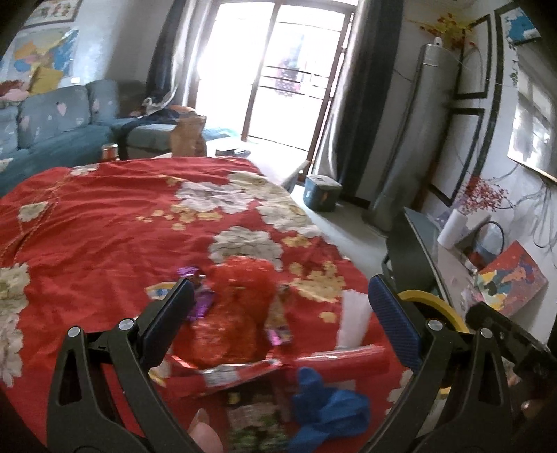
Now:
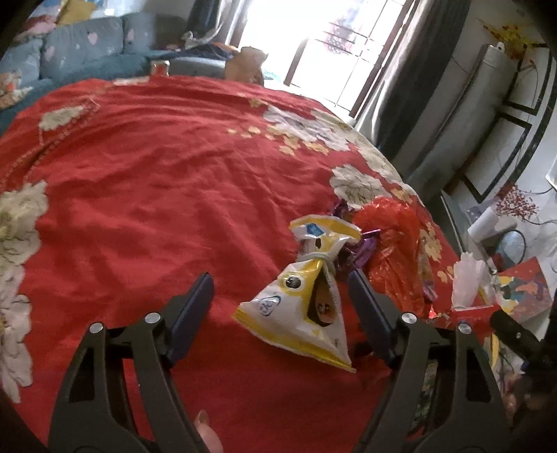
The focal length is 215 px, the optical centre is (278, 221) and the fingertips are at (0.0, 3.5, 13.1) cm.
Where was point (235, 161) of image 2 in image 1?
[132, 245]
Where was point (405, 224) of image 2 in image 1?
[247, 278]
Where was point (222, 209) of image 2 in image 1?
[116, 282]
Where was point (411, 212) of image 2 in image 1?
[264, 264]
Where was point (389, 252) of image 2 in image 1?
[220, 308]
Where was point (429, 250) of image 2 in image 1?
[320, 291]
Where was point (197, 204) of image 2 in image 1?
[104, 279]
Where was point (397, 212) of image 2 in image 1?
[237, 269]
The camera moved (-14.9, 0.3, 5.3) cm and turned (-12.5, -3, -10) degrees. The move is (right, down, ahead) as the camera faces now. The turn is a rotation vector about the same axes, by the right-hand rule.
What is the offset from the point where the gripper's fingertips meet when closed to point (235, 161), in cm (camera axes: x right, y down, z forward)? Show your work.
Same point in image 1: (132, 245)
Lens distortion: too large to triangulate
Estimated depth ≈ 21.1 cm
Right of the camera ≈ -4.4 cm
Down from the camera ≈ -6.2 cm
From the fingertips = (right, down, depth) - fingertips = (-4.4, -6.2, 21.1) - (0.0, 3.5, 13.1) = (-4.4, -9.7, 8.0) cm
Between the fingers? no
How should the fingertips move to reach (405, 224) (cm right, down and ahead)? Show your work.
Same point in image 1: (247, 278)
Lens distortion: too large to triangulate
Estimated depth ≈ 18.0 cm
Right of the camera ≈ 12.1 cm
Down from the camera ≈ 0.2 cm
From the fingertips = (right, down, depth) - fingertips = (12.1, 0.2, 18.0) - (0.0, 3.5, 13.1) = (12.1, -3.3, 4.9) cm
Between the fingers? no
